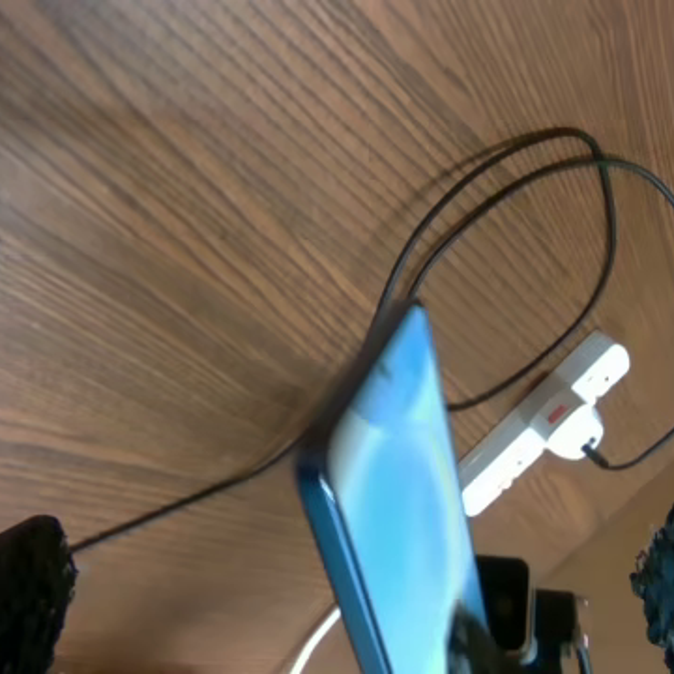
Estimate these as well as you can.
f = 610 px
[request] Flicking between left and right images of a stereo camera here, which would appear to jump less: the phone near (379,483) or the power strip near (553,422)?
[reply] the power strip
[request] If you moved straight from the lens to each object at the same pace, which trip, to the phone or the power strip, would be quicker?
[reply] the phone
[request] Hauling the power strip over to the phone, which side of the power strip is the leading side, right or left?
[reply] left
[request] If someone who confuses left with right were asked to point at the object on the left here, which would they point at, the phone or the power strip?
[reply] the power strip
